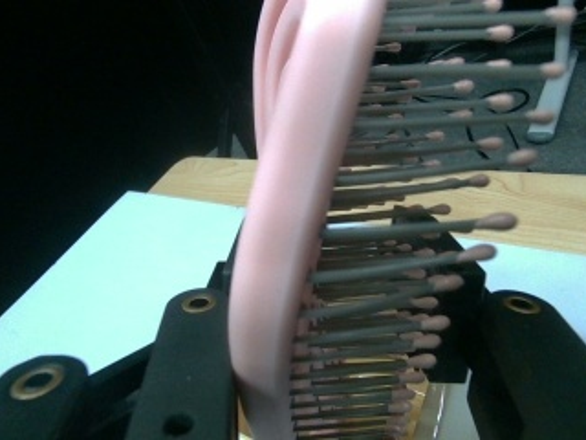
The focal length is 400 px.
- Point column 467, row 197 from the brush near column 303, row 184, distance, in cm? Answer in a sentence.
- The real-world distance between point column 467, row 197 and the brush near column 303, row 184 is approximately 31.1 centimeters.
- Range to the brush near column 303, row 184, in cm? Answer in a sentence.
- The camera sees the brush near column 303, row 184 at a depth of 5.1 centimeters.
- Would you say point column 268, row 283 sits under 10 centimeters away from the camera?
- yep
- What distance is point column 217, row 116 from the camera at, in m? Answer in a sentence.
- The estimated depth of point column 217, row 116 from the camera is 1.435 meters.
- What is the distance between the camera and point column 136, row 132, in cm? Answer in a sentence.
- Relative to the camera, point column 136, row 132 sits at a depth of 120.2 centimeters.
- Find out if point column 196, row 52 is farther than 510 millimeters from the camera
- yep
